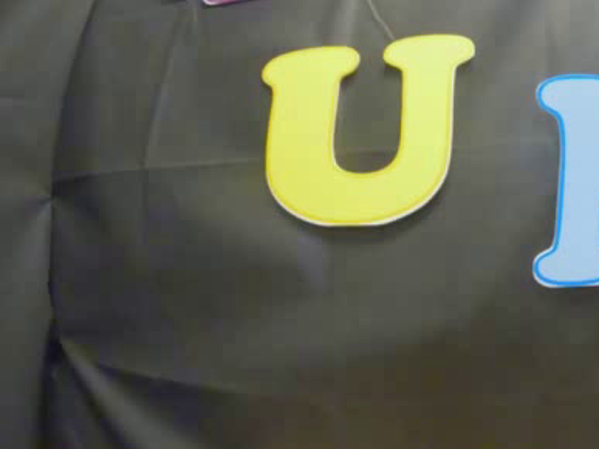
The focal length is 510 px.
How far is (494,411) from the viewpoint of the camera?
0.680m

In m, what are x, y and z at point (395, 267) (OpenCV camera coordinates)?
(0.148, 0.075, 0.755)

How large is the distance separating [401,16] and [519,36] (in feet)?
0.703

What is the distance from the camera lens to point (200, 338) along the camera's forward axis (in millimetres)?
878

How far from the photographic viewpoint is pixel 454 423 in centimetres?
70.2

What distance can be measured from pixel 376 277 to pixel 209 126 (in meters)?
0.447

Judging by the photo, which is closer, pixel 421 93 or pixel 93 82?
pixel 421 93

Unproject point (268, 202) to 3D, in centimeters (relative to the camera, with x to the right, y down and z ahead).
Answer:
(-5.4, -4.3, 84.6)

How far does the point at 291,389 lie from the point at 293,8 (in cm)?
78.6

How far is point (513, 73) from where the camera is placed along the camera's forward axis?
28.63 inches

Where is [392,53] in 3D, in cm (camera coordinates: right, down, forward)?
(13.8, -33.4, 79.8)

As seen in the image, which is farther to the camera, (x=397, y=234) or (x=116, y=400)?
(x=116, y=400)

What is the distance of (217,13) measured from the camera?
0.955 metres

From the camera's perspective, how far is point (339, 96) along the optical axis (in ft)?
2.709

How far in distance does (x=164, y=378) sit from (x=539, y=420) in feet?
2.266

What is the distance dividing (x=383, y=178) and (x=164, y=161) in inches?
17.15

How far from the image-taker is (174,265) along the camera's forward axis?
909 millimetres

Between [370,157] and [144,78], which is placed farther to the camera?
[144,78]

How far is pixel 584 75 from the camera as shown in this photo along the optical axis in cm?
68.0

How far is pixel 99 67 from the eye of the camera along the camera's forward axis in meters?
1.060

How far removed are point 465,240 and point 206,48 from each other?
2.187 ft
